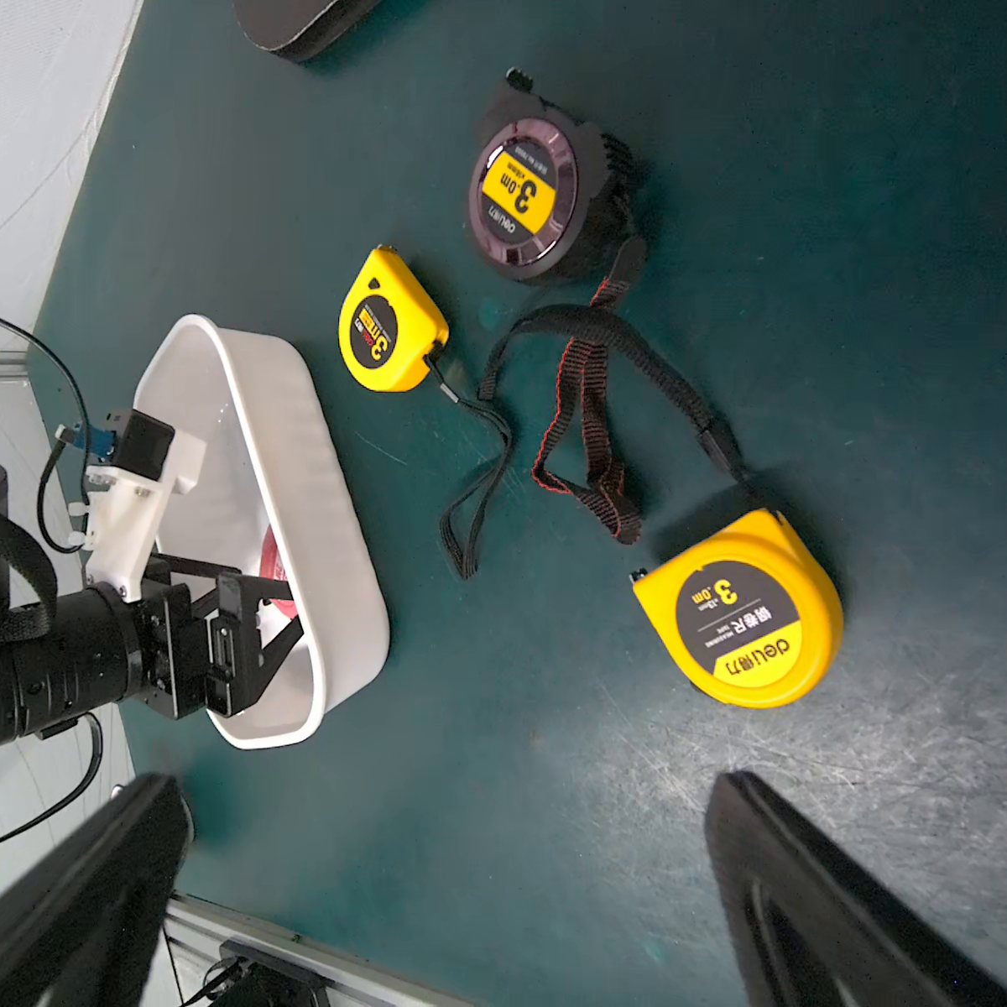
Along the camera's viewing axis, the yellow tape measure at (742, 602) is 7.4 in out.
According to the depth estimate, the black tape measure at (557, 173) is 7.9 in from the camera.
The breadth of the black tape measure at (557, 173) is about 2.5 in.
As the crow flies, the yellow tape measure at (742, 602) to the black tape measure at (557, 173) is 6.0 in.
